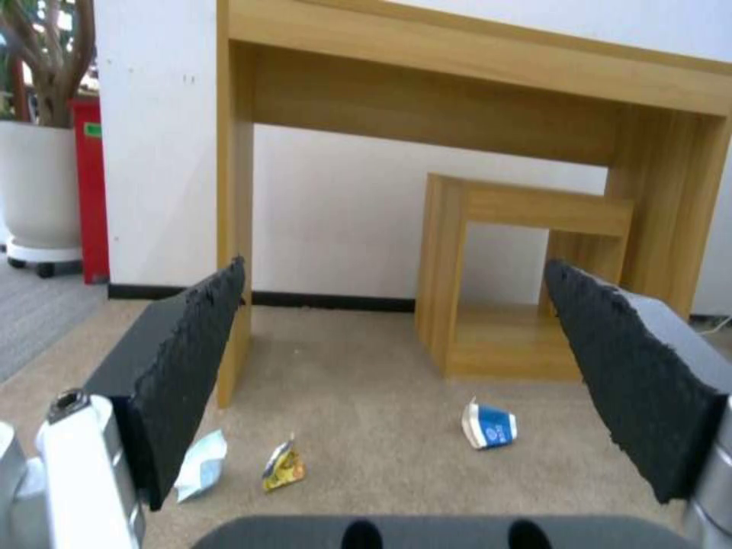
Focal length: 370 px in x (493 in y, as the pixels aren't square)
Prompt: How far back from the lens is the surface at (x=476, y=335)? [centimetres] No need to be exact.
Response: About 125 centimetres.

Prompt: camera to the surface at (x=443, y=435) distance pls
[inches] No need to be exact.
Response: About 36 inches.

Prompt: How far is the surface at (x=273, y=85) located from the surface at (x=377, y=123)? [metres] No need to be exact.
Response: About 0.34 metres.

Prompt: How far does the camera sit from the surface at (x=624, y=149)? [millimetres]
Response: About 1281 millimetres.

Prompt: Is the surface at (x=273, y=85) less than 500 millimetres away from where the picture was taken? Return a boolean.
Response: False

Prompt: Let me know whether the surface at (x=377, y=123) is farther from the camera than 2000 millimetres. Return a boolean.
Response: False

